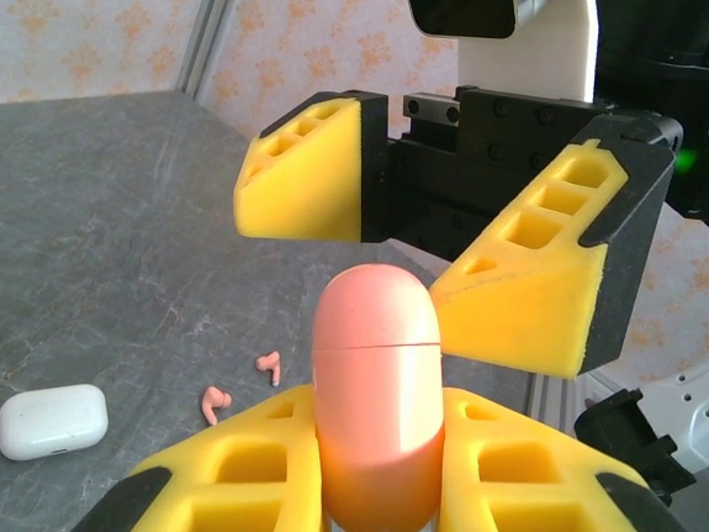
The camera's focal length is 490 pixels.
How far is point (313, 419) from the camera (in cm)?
7.6
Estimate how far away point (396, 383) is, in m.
0.069
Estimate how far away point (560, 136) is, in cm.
15.1
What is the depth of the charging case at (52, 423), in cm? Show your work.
Actual size ≈ 4.3 cm
Edges: (47, 388), (57, 453)
Size in pixels = √((57 - 47)² + (453 - 388)²) = 66 px
Distance from the camera = focal length × actual size / size in pixels = 490 × 4.3 / 66 = 31.9 cm
